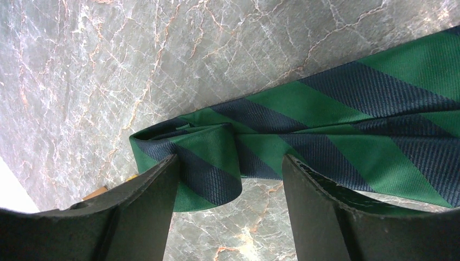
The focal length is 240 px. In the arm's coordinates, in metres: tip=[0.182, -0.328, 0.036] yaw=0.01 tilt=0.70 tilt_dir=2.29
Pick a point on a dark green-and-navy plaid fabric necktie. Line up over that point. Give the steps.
Dark green-and-navy plaid fabric necktie: at (363, 119)
Where the gripper would land: (230, 160)
Offset right in the picture: about 0.069 m
Offset up in the picture: about 0.032 m
Picture right, in the arm's axes = (cos(yaw), sin(yaw)) = (cos(0.01), sin(0.01)) = (1.000, 0.010)
Picture up, in the arm's axes = (-sin(yaw), cos(yaw)) = (-0.010, 1.000)
Move = offset right * picture right + offset up * picture up = 0.069 * (1.000, 0.010) + 0.032 * (-0.010, 1.000) = (0.069, 0.033) m
Goal = tip + move = (0.182, -0.328) + (0.069, 0.033) = (0.251, -0.295) m
Length of the move = sqrt(0.069^2 + 0.033^2) = 0.076 m
Already lined up (within 0.02 m)? 0.076 >= 0.02, so no
